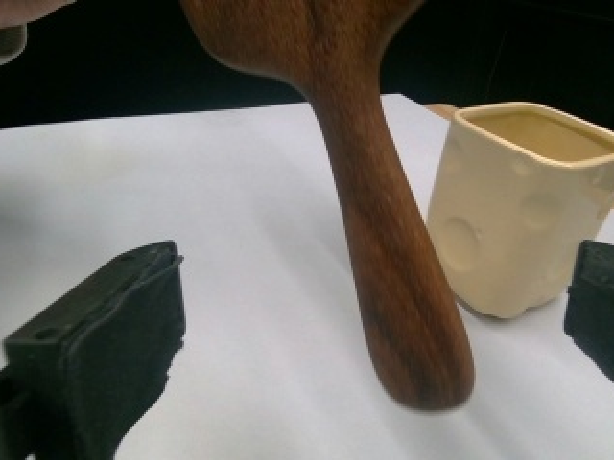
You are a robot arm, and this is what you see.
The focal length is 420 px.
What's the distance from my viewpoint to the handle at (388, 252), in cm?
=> The handle at (388, 252) sits about 11.5 centimeters away.
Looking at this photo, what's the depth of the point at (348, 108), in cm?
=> It's roughly 10.9 centimeters from the lens.
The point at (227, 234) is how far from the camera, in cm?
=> 31.3 centimeters.
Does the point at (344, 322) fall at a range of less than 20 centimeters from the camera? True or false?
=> false
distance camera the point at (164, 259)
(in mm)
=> About 84 millimeters from the camera.
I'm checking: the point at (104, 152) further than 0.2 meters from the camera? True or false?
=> true
